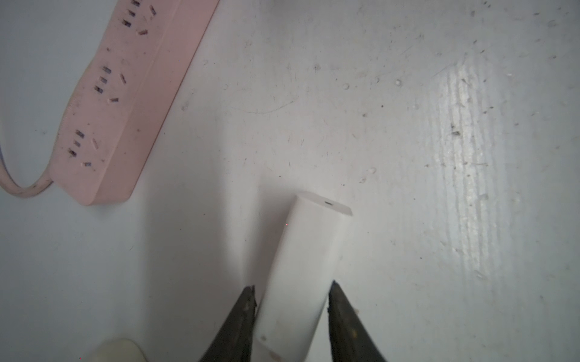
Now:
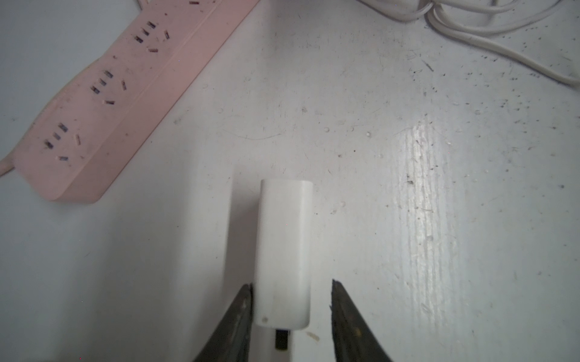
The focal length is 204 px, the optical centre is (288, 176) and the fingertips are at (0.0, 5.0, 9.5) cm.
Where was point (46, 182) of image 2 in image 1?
[79, 189]
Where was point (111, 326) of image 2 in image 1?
[163, 308]
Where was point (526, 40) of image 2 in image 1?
out of view
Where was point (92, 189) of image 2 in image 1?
[121, 188]
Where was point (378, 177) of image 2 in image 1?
[414, 133]
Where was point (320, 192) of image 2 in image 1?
[345, 161]
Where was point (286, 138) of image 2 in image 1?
[300, 105]
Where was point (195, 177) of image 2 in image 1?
[212, 163]
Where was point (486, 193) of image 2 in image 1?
[564, 132]
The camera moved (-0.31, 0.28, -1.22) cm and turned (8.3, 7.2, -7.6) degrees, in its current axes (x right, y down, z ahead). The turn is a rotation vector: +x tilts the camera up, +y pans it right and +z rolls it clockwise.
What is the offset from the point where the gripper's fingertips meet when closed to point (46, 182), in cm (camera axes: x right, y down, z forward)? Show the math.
Match in image 1: (79, 189)
Lens distortion: small
Corrected for the turn = (79, 189) rotated by (-8.3, -7.2, 7.6) degrees = (14, 189)
Shift in x = 14 − 46 = -32 px
Pixels from centre = 14 − 288 = -274 px
Depth = (focal length × move right − pixels from centre × move ahead) / shift = (204 × (-0.31) − (-274) × (-1.22)) / (-32) = (-63.24 − 334.28) / (-32) = -397.52 / (-32) = 12.4 cm
Right of the camera = (x − centre x) × depth / focal length = (46 − 288) × 12.4 / 204 = -14.7 cm
Down from the camera = (y − centre y) × depth / focal length = (182 − 176) × 12.4 / 204 = 0.4 cm
From the fingertips = (right, down, depth) − fingertips = (-14.7, 0.4, 12.4) − (0.0, 5.0, 9.5) = (-14.7, -4.6, 2.9) cm
Between the fingers? no
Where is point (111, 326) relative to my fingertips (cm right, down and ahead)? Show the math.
Match in image 1: (163, 308)
Lens distortion: small, but non-square pixels can throw off triangulation
Estimated depth ≈ 13.1 cm
Right of the camera ≈ -11.4 cm
Down from the camera ≈ 9.1 cm
From the fingertips = (right, down, depth) − fingertips = (-11.4, 9.1, 13.1) − (0.0, 5.0, 9.5) = (-11.4, 4.1, 3.6) cm
Between the fingers? no
